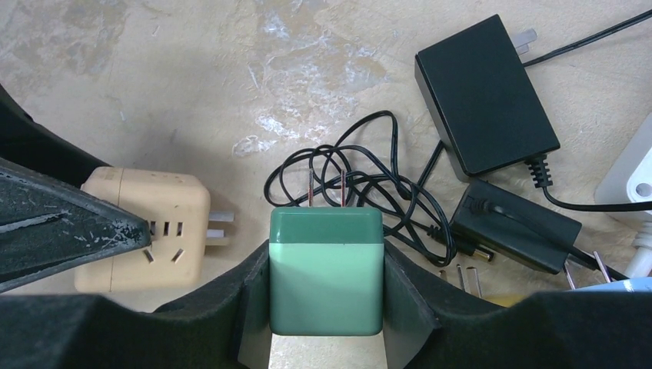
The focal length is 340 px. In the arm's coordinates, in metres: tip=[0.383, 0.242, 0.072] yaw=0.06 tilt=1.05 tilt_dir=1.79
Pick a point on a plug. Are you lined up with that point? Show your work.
Plug: at (626, 184)
Going straight down, the gripper lands at: (327, 248)
Gap right in the image ≈ 0.129 m
Gap up in the image ≈ 0.026 m
Image right, in the arm's axes = (cos(yaw), sin(yaw)) = (cos(0.06), sin(0.06)) = (0.998, 0.060)
Image up, in the arm's axes = (-sin(yaw), cos(yaw)) = (-0.060, 0.998)
Move = gap right × image right + gap up × image up = 0.129 × (0.998, 0.060) + 0.026 × (-0.060, 0.998) = (0.127, 0.034) m
Target = tip + move = (0.383, 0.242) + (0.127, 0.034) = (0.510, 0.276) m
Length of the move = √(0.127² + 0.034²) = 0.131 m
Lined up (within 0.02 m)? 0.131 ≥ 0.02, so no
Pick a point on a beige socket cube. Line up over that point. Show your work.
Beige socket cube: at (166, 197)
Going straight down, the gripper lands at: (327, 248)
Gap right in the image ≈ -0.073 m
Gap up in the image ≈ 0.023 m
Image right, in the arm's axes = (cos(yaw), sin(yaw)) = (cos(0.06), sin(0.06)) = (0.998, 0.060)
Image up, in the arm's axes = (-sin(yaw), cos(yaw)) = (-0.060, 0.998)
Move = gap right × image right + gap up × image up = -0.073 × (0.998, 0.060) + 0.023 × (-0.060, 0.998) = (-0.074, 0.019) m
Target = tip + move = (0.383, 0.242) + (-0.074, 0.019) = (0.309, 0.261) m
Length of the move = √((-0.074)² + 0.019²) = 0.076 m
Already lined up (within 0.02 m)? 0.076 ≥ 0.02, so no
